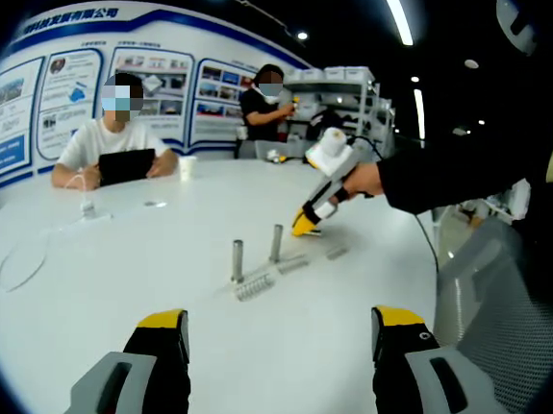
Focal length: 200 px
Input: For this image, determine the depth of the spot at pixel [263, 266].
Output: 0.28 meters
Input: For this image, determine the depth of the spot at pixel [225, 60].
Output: 2.03 meters
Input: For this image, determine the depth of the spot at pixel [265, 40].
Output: 2.29 meters
